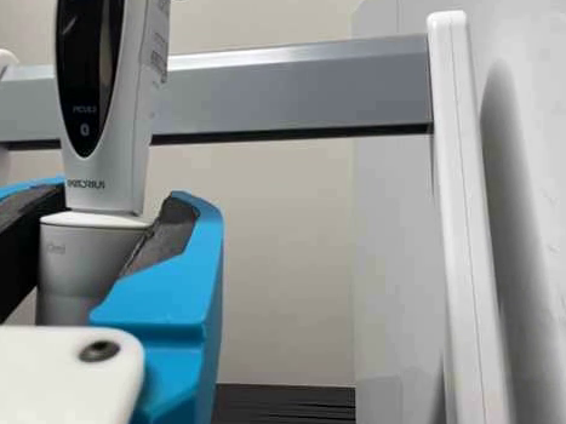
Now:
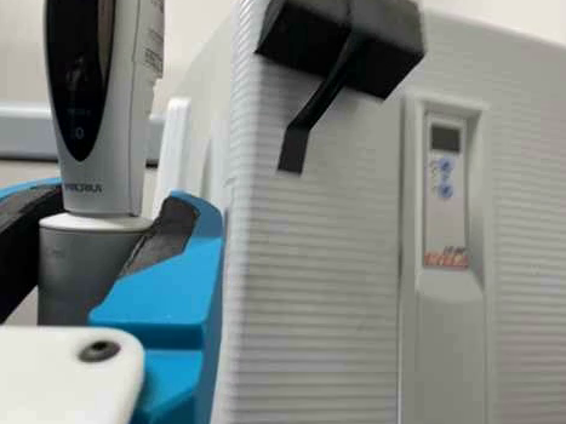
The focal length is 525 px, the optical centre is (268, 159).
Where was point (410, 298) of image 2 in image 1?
out of view
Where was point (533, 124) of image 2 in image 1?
out of view
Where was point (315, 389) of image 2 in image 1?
out of view
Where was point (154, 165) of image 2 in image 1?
[424, 128]
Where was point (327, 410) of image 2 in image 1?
out of view
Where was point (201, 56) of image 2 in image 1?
out of view
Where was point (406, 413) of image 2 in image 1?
out of view
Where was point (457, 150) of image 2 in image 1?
out of view
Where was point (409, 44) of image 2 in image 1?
out of view
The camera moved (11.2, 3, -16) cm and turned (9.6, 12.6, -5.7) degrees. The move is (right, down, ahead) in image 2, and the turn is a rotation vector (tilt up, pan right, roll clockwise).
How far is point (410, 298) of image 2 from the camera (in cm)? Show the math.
Match in image 1: out of view, so can't triangulate
Estimated depth ≈ 38.4 cm
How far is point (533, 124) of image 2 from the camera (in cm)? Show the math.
Match in image 1: out of view, so can't triangulate
Estimated depth ≈ 45.2 cm
